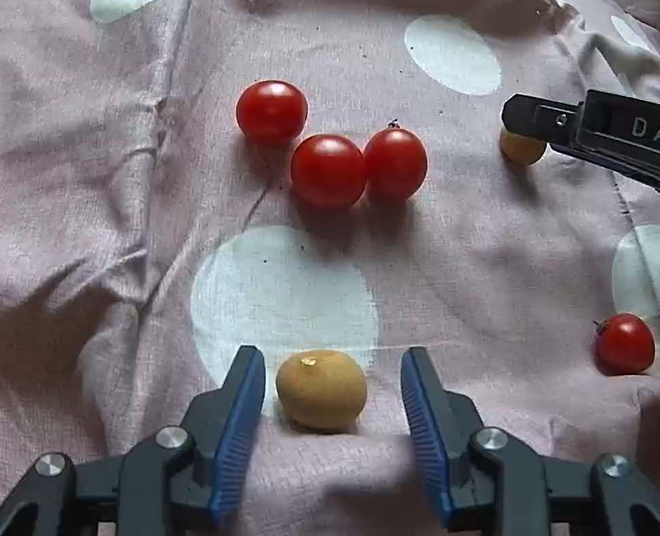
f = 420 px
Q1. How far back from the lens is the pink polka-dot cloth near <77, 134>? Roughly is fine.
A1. 13 cm

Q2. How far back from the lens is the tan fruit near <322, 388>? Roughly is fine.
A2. 12 cm

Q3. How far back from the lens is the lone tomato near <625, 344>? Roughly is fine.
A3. 16 cm

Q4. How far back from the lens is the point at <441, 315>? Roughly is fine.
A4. 16 cm

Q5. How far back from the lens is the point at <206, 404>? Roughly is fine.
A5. 9 cm

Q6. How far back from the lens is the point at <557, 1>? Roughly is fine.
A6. 24 cm

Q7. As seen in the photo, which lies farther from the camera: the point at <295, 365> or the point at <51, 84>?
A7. The point at <51, 84>

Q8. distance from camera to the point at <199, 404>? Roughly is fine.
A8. 9 cm

